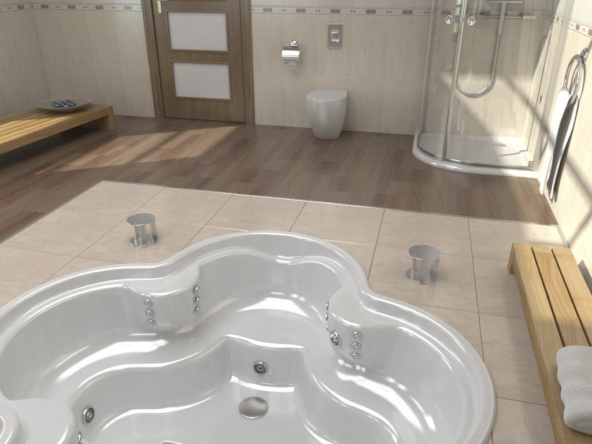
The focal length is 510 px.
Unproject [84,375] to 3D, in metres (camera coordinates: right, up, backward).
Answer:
(-1.01, -0.73, -2.44)

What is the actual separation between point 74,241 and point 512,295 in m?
2.27

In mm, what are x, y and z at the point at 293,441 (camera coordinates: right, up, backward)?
(-12, -1025, -2395)

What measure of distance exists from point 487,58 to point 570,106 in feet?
2.38

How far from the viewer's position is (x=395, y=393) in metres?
2.30

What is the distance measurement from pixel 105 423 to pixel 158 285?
27.8 inches

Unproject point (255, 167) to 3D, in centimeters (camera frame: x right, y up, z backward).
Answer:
(-31, 42, -390)

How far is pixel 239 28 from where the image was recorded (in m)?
4.66

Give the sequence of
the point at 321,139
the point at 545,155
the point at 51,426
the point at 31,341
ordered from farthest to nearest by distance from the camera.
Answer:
1. the point at 321,139
2. the point at 545,155
3. the point at 31,341
4. the point at 51,426

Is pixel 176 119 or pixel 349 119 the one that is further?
pixel 176 119

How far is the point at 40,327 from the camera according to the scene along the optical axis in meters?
2.34

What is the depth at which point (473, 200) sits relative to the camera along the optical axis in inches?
131

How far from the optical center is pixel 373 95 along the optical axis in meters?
4.61

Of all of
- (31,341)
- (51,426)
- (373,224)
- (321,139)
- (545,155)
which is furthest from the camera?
(321,139)

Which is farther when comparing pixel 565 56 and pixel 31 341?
pixel 565 56

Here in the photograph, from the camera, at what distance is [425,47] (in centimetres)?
433

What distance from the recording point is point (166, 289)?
97.5 inches

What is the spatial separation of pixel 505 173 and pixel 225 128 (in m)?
2.55

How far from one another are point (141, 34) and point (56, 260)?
3.02 m

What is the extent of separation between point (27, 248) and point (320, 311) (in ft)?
5.30

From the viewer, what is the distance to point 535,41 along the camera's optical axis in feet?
11.0

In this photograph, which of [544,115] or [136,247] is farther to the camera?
[544,115]

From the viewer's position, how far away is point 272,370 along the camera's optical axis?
2.68m
